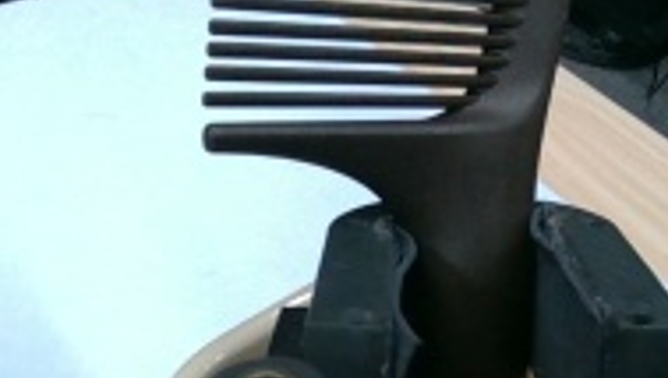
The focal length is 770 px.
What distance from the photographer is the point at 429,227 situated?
0.294 ft

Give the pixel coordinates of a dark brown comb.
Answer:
[432, 12]

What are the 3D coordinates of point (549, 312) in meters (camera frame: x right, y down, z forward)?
(0.025, 0.014, 0.086)

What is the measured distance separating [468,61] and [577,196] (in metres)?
0.256

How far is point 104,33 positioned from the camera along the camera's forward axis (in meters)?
0.377

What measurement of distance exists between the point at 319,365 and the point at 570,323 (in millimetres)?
27

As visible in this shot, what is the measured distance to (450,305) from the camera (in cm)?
8.9

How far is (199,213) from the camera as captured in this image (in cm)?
29.2

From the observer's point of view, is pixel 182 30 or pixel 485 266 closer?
pixel 485 266

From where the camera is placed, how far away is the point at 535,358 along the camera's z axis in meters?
0.091

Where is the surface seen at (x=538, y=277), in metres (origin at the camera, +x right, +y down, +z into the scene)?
(0.025, 0.011, 0.091)

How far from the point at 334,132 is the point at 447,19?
19 millimetres

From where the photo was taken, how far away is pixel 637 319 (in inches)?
2.76

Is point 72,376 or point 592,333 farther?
point 72,376

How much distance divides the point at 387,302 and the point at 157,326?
194mm

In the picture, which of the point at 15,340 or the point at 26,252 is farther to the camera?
the point at 26,252

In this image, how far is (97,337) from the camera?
251mm

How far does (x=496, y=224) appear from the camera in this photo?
89 mm
